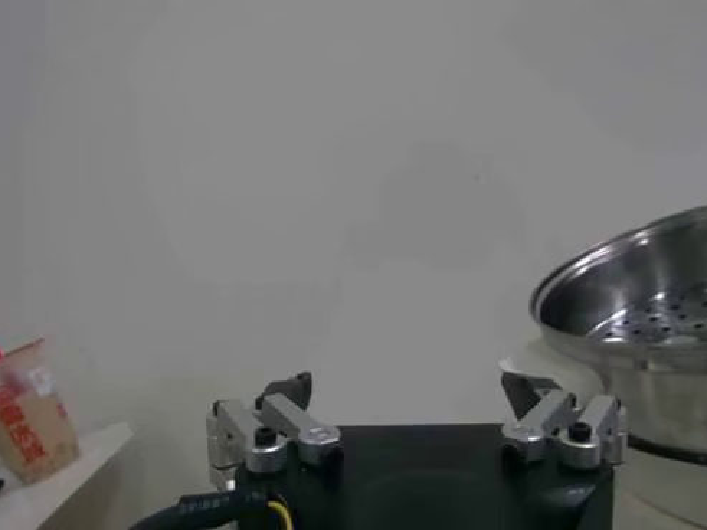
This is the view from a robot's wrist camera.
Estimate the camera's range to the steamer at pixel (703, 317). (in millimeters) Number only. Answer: 400
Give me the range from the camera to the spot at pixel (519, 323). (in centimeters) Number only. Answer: 63.1
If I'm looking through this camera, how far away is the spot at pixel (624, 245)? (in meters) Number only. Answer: 0.460
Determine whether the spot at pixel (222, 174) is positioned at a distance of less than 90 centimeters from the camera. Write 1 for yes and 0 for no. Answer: 1
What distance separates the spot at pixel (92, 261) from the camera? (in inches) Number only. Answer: 25.0
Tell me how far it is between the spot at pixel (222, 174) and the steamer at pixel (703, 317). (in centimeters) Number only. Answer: 54.9
